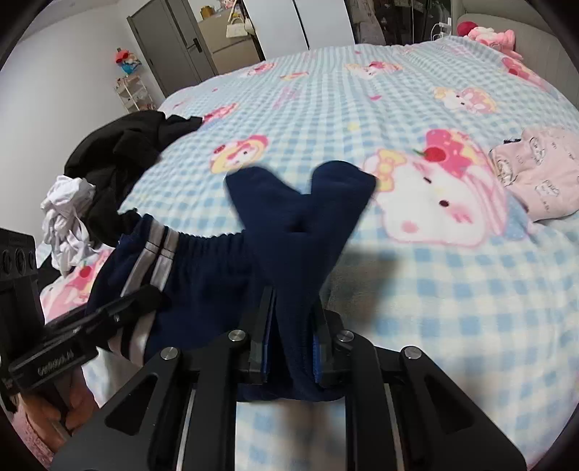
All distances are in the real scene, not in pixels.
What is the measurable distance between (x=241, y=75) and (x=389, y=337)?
124.2 cm

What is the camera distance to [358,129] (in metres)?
0.304

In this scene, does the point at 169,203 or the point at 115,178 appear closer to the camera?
the point at 169,203

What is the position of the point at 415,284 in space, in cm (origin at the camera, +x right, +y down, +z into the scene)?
(9.2, 3.4, 14.0)

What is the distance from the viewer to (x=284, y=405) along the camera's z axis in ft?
0.391

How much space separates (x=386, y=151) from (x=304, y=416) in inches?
11.34

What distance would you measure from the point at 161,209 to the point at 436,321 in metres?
0.373

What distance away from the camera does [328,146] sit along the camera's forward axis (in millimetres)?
296

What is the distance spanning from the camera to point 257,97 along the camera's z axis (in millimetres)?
592

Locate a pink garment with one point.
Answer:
[539,173]

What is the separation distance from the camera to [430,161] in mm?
227

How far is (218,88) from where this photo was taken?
85.8 cm

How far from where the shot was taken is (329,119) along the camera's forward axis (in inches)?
13.99

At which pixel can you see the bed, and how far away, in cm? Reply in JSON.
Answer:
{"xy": [416, 290], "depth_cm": 13.7}

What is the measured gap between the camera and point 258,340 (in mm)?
74

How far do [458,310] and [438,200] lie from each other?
119 millimetres

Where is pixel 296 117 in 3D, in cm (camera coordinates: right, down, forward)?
(1.7, -23.4, 39.5)

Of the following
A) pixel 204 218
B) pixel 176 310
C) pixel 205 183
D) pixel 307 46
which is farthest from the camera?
pixel 307 46

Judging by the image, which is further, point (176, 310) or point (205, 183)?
point (205, 183)
